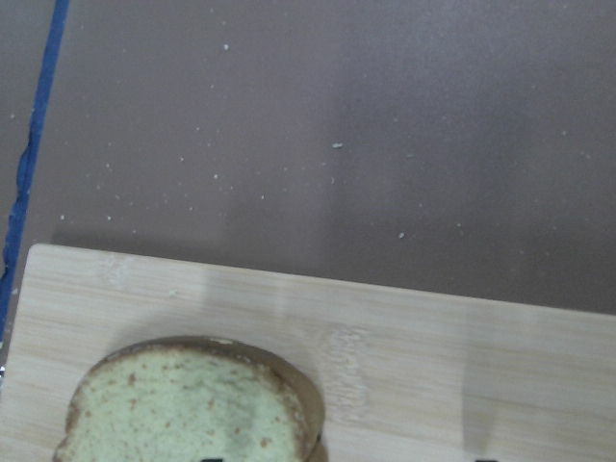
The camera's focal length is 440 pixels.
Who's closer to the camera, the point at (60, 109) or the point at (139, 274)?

the point at (139, 274)

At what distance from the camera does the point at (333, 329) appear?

18.3 cm

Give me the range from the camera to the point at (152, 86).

23.7 cm

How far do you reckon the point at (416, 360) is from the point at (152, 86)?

19.0 cm

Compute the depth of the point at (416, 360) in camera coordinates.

17.4 cm

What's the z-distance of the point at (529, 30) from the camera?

19.6 cm

